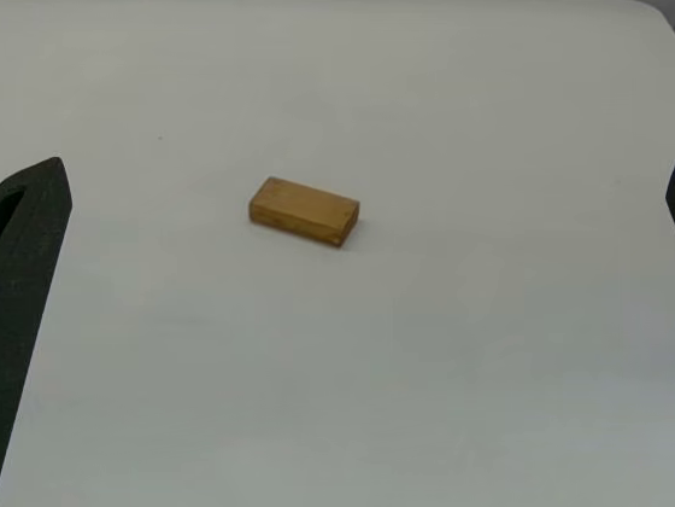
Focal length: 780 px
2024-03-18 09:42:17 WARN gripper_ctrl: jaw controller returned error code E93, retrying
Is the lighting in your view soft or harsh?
Soft and fairly dim.
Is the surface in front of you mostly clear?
Yes, mostly clear.
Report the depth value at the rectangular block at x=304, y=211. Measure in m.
0.444
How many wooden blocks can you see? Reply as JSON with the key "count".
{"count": 1}
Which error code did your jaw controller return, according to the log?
The jaw controller returned error code E93.
